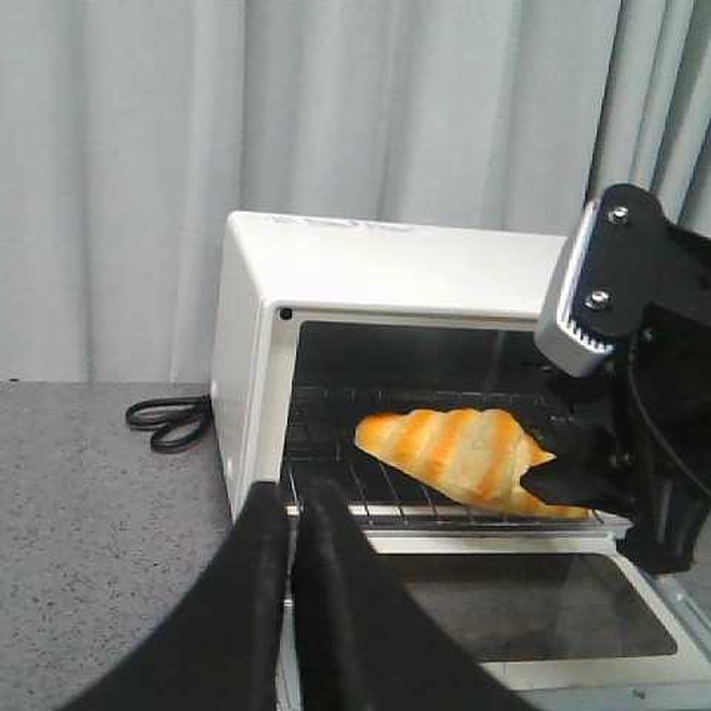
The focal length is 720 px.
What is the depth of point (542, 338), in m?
0.28
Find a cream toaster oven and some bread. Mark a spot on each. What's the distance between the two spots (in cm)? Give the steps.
Cream toaster oven: at (350, 319), depth ≈ 44.2 cm
Bread: at (471, 455), depth ≈ 46.2 cm
Difference in the image plane ≈ 11.7 cm
Depth difference = 46.2 - 44.2 = 2.0 cm
Distance = √(difference in the image plane² + depth difference²) = √(11.7² + 2.0²) = 11.9 cm
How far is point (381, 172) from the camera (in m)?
0.74
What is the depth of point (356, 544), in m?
0.09
